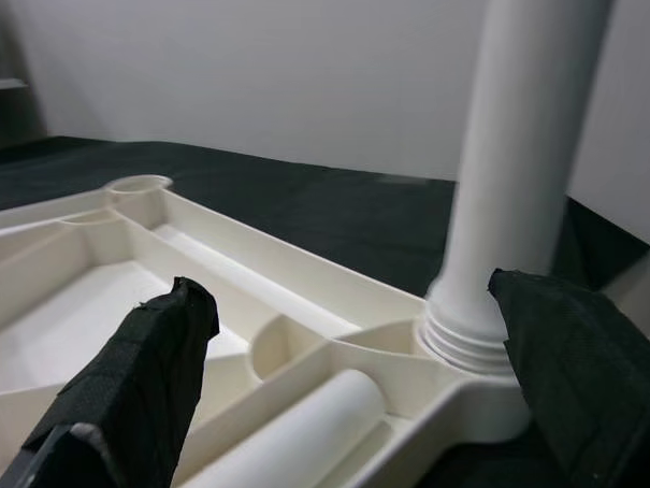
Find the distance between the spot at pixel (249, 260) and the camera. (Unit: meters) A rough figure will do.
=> 0.32 meters
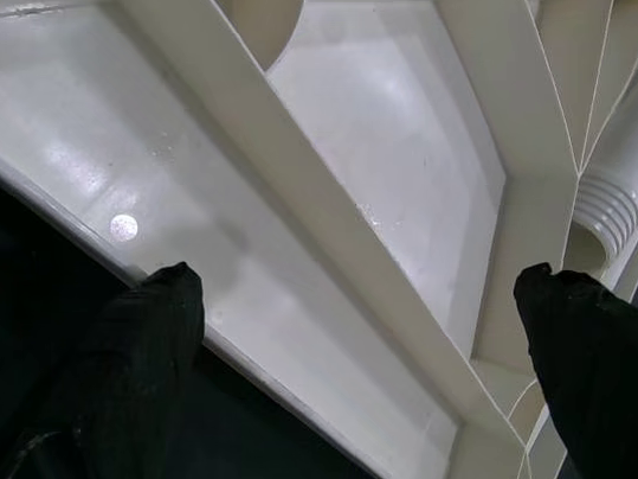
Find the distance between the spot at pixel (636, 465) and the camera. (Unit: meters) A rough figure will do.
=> 0.07 meters
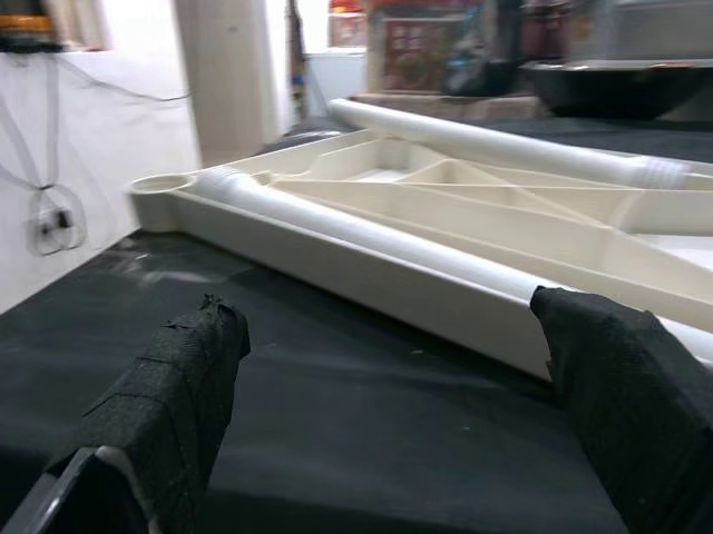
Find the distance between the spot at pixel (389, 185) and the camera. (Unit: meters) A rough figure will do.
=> 0.34 meters
